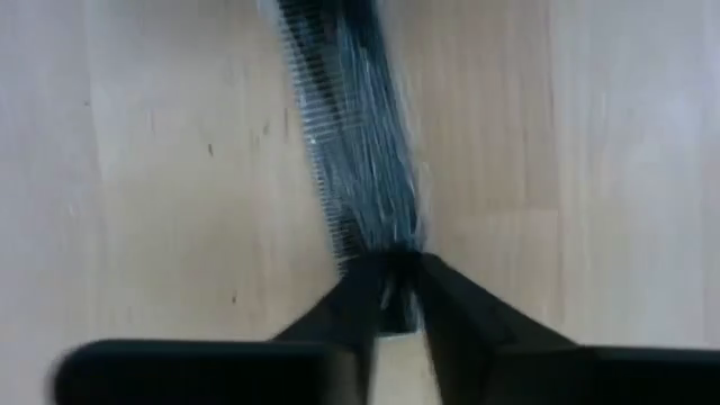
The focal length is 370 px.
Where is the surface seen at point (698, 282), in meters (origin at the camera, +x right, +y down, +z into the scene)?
(0.096, 0.022, 0.104)

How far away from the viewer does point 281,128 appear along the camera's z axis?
0.10m

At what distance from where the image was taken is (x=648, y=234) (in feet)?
0.34

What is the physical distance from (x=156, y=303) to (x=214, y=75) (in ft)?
0.21

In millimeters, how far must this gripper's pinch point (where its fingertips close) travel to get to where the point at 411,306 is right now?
16

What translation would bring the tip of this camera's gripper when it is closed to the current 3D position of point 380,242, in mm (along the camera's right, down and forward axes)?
(-6, -10, -15)

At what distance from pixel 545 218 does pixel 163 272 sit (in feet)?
0.35

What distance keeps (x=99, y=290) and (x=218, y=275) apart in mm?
33

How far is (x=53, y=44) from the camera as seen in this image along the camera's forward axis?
9.3 cm

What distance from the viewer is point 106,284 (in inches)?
3.91

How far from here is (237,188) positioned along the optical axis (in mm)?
98

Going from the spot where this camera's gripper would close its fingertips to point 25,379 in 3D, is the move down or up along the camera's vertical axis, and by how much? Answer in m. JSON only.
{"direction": "down", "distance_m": 0.029}

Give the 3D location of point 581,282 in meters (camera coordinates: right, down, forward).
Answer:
(0.062, 0.022, 0.103)

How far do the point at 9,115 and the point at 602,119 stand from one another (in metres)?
0.16

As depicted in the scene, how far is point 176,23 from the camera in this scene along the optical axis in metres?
0.09

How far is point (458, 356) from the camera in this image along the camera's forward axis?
71mm

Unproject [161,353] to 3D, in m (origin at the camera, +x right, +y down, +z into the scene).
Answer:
(-0.020, 0.014, 0.035)

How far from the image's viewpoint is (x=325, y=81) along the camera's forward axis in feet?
0.29

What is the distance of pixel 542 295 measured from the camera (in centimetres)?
10.3

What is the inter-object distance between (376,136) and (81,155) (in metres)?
0.08

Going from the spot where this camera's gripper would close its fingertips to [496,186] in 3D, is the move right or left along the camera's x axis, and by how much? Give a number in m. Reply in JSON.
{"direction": "right", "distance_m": 0.026}

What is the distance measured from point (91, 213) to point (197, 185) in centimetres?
3.0
